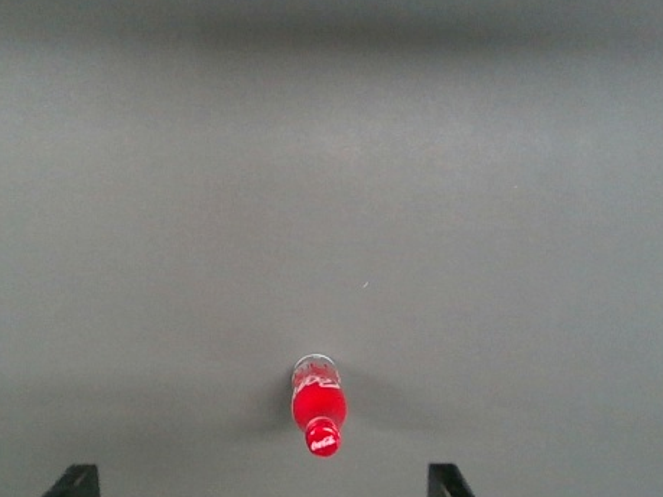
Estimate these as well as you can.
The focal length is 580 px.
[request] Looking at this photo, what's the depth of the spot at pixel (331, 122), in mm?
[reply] 615 mm from the camera.
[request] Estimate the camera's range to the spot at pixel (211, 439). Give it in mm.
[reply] Its depth is about 633 mm.
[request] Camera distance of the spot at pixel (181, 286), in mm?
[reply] That's 618 mm.
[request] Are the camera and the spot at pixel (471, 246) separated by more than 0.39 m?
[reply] yes
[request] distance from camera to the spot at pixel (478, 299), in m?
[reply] 0.641 m from the camera.
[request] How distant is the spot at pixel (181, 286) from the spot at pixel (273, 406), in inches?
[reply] About 6.7 in.
